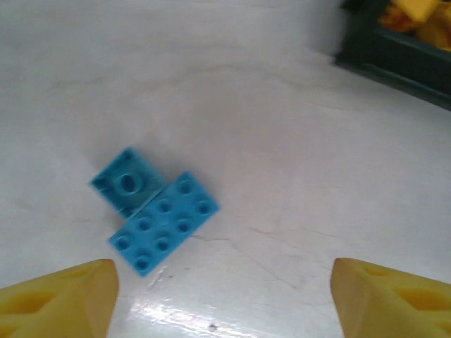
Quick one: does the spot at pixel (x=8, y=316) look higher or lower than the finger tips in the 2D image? lower
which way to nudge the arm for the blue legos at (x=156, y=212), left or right left
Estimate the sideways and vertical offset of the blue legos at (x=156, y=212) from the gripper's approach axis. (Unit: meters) 0.039 left and 0.022 down
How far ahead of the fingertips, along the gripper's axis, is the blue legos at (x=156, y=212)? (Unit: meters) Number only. 0.068
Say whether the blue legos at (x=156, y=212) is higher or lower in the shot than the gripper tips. higher
